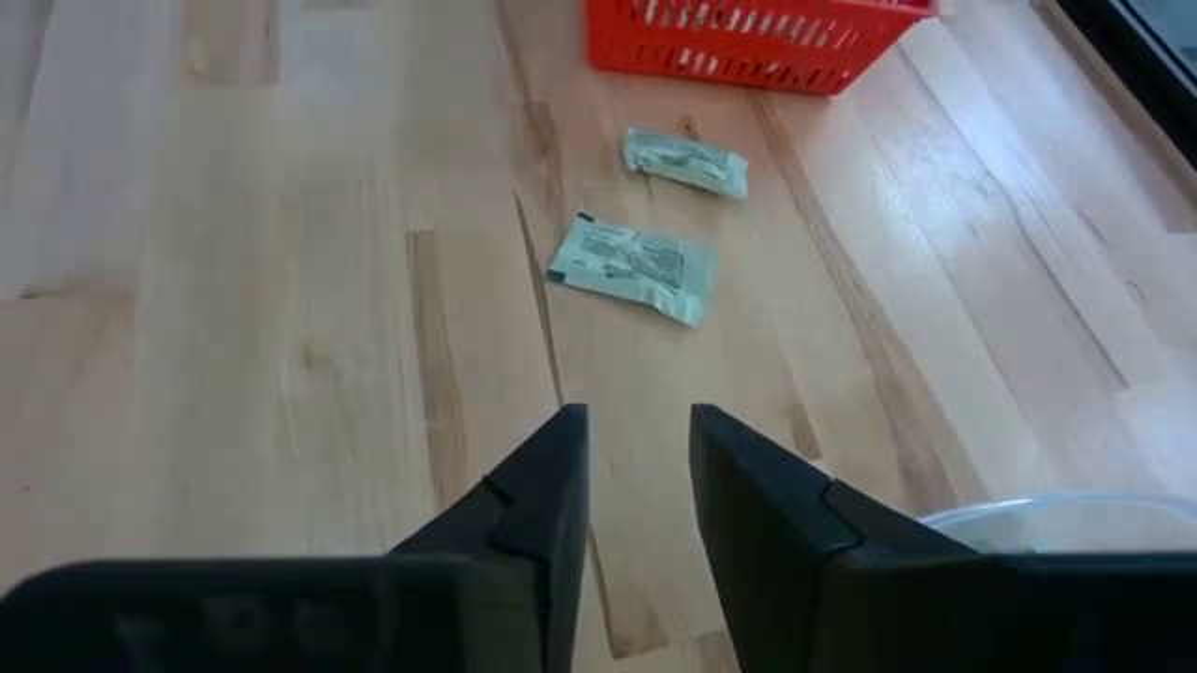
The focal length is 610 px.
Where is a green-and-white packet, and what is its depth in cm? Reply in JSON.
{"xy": [633, 264], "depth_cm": 23.1}
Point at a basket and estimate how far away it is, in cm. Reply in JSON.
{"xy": [792, 45], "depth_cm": 26.4}
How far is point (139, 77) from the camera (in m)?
0.241
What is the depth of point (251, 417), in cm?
18.7
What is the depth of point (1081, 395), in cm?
24.0
